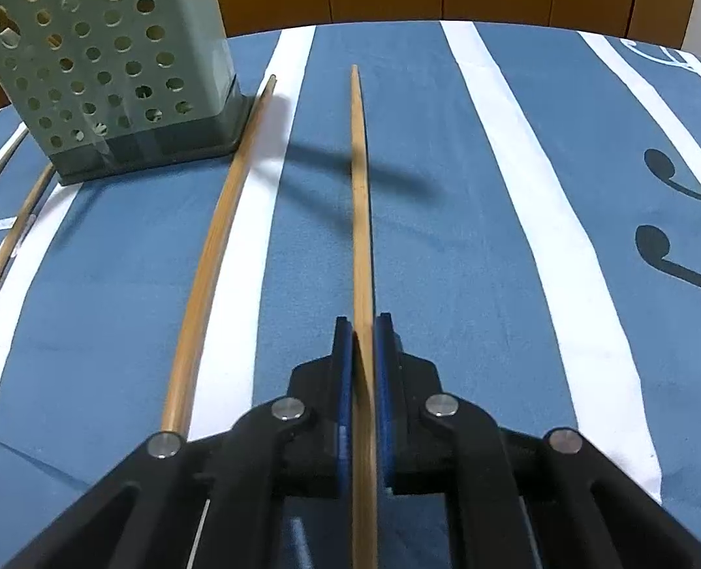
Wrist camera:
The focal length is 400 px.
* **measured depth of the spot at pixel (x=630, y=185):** 6.4 in
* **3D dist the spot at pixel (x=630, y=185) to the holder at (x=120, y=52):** 10.1 in
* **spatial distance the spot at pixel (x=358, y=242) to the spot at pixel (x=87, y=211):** 6.1 in
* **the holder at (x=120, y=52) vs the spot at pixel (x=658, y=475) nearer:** the spot at pixel (x=658, y=475)
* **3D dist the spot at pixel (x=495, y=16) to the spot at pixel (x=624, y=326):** 55.9 in
